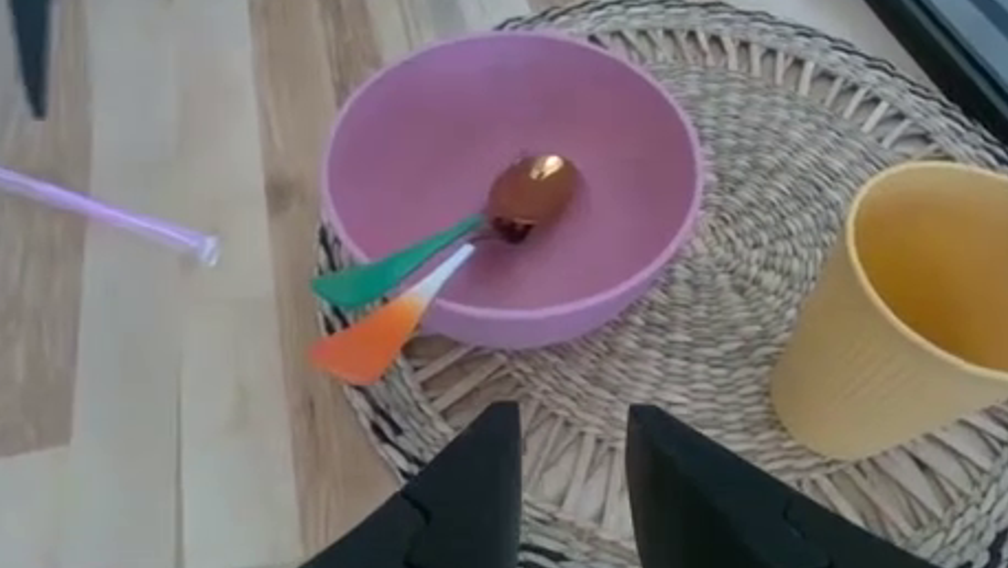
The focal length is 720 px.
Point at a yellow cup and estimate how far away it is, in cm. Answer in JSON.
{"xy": [958, 313], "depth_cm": 26.2}
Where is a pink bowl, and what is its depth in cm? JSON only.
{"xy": [494, 97], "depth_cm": 33.6}
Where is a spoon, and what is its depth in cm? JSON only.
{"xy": [357, 353], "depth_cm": 20.3}
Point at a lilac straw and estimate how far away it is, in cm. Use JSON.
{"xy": [157, 230], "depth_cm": 35.4}
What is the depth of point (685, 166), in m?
0.285
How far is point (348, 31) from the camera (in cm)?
44.7
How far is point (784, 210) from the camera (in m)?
0.370
